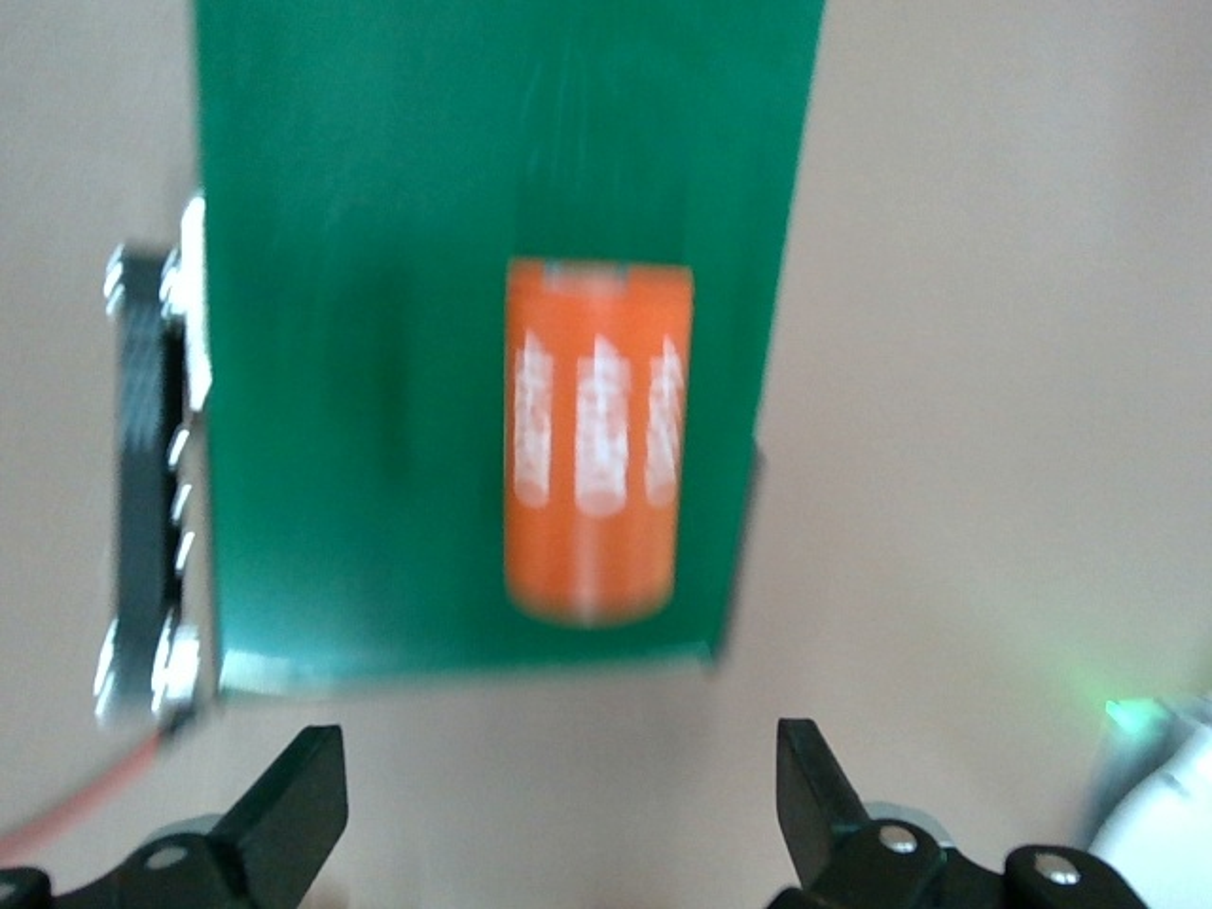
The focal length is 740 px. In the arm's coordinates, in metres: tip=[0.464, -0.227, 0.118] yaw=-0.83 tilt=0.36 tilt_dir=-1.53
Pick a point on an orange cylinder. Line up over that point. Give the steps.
Orange cylinder: pixel (595, 330)
Going straight down, the gripper lands at: (522, 613)
Gap right in the picture ≈ 0.017 m
Gap up in the picture ≈ 0.086 m
Picture right, in the arm's axes = (cos(yaw), sin(yaw)) = (cos(-0.83), sin(-0.83)) = (0.675, -0.738)
Picture up, in the arm's axes = (-sin(yaw), cos(yaw)) = (0.738, 0.675)
Move = gap right × picture right + gap up × picture up = 0.017 × (0.675, -0.738) + 0.086 × (0.738, 0.675) = (0.075, 0.046) m
New position = tip + move = (0.464, -0.227) + (0.075, 0.046) = (0.539, -0.181) m
Distance to move = √(0.075² + 0.046²) = 0.088 m
Lined up before moving (within 0.02 m)? 0.088 ≥ 0.02, so no
